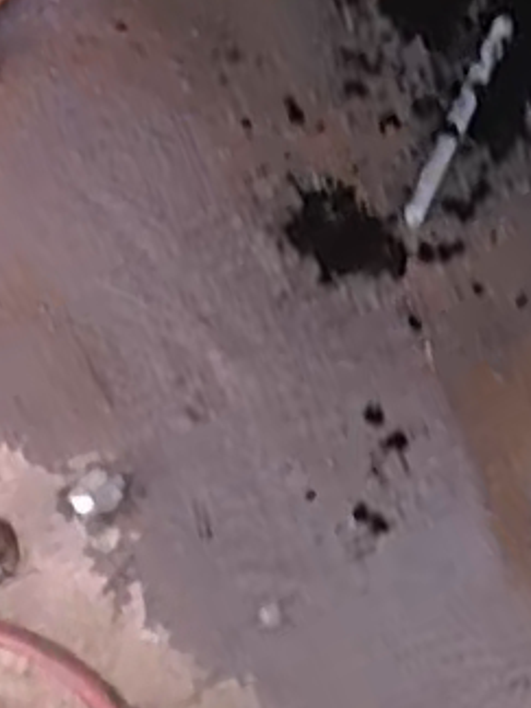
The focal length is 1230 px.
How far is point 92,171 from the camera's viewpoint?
2.335 ft

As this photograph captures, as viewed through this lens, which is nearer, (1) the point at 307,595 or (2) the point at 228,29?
(1) the point at 307,595

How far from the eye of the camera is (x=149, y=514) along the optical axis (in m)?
0.625

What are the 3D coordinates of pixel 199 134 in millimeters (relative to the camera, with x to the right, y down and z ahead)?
(-37, -124, 722)

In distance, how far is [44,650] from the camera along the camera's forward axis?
1.953 ft

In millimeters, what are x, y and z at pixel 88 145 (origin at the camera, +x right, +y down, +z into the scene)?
(-100, -117, 721)

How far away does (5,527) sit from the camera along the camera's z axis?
0.614 m

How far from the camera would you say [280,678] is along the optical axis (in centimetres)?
58.1

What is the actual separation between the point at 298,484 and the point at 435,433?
0.248 feet

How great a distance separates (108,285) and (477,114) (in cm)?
22.9

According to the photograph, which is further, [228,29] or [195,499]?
[228,29]

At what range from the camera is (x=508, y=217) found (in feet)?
2.254

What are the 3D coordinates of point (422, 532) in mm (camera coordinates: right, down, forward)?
(79, 89, 607)

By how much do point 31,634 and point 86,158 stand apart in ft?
0.900

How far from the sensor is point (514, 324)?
0.658 m

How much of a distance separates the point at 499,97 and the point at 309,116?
0.357 ft

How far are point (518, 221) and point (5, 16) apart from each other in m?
0.332

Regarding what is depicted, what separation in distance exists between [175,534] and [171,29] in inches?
12.47

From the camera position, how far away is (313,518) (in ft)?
2.021

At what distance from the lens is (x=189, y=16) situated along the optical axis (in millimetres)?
766
